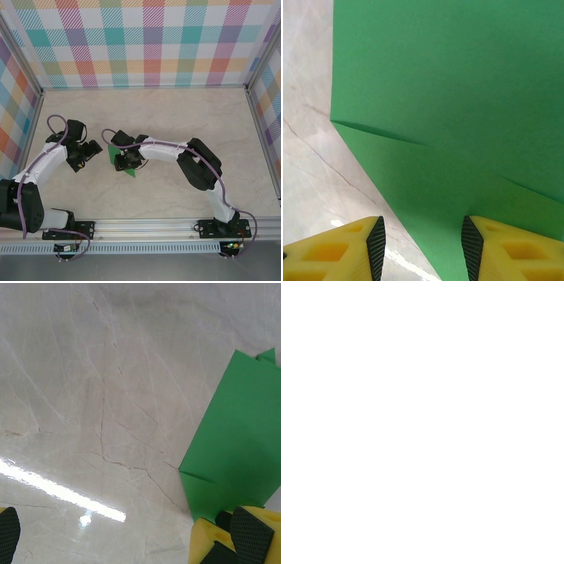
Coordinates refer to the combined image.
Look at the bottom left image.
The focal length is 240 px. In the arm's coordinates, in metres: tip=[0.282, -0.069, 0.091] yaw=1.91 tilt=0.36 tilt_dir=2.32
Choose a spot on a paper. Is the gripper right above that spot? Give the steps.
Paper: pixel (247, 434)
Where the gripper would land: (86, 449)
Error right in the image: about 0.135 m
Error up in the image: about -0.004 m
Image right, in the arm's axes = (cos(yaw), sin(yaw)) = (cos(1.91), sin(1.91)) = (-0.333, 0.943)
Image up, in the arm's axes = (-sin(yaw), cos(yaw)) = (-0.943, -0.333)
Move = error right * image right + error up * image up = 0.135 * (-0.333, 0.943) + (-0.004) * (-0.943, -0.333) = (-0.041, 0.129) m
New position = tip + move = (0.282, -0.069) + (-0.041, 0.129) = (0.241, 0.060) m
Distance to move = sqrt((-0.041)^2 + 0.129^2) = 0.135 m
Lined up (within 0.02 m)? 0.135 >= 0.02, so no
